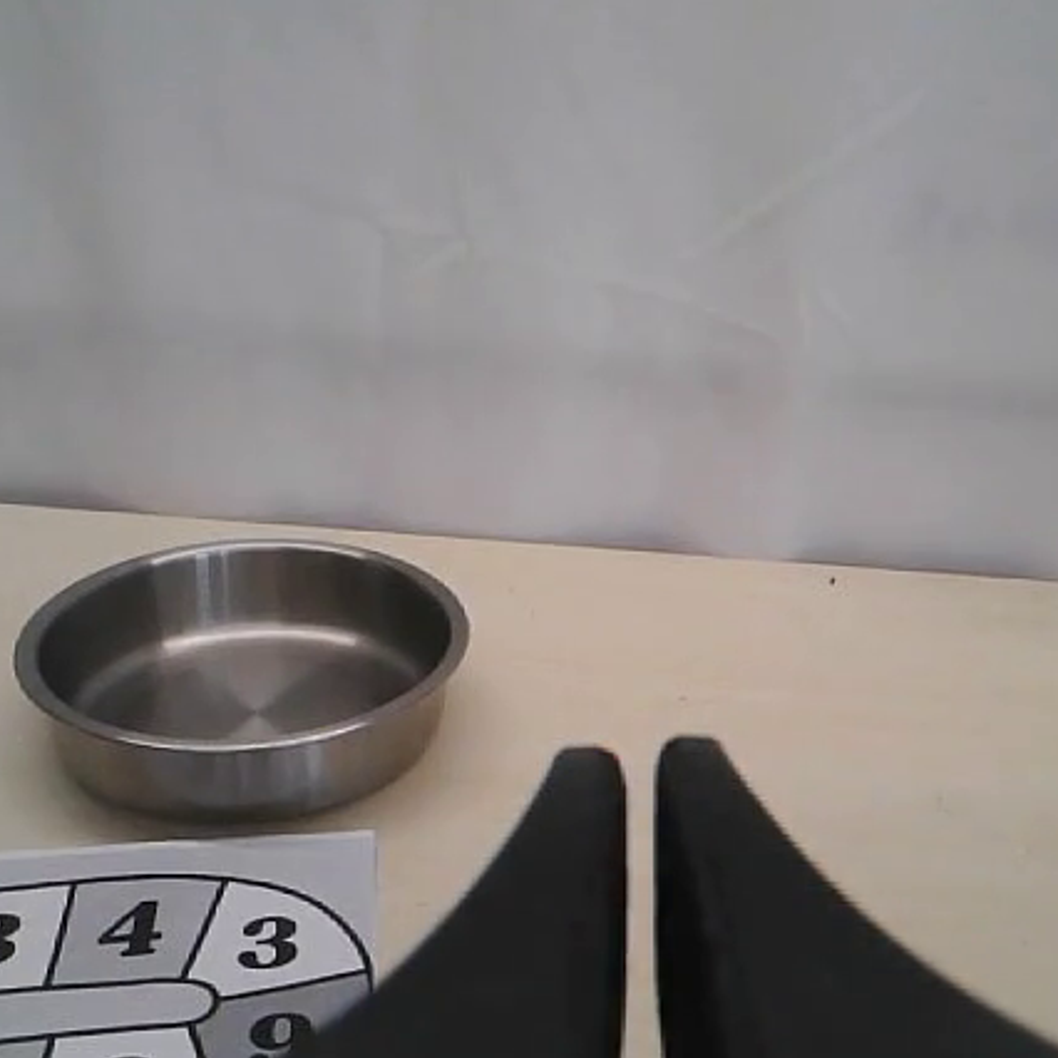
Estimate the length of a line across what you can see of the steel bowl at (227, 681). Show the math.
Actual size ~ 15.8 cm
Opposite edges: (21, 680), (445, 680)
Apparent size = 445 - 21 = 424 px
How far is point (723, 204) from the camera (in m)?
0.640
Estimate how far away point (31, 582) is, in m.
0.633
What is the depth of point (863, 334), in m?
0.669
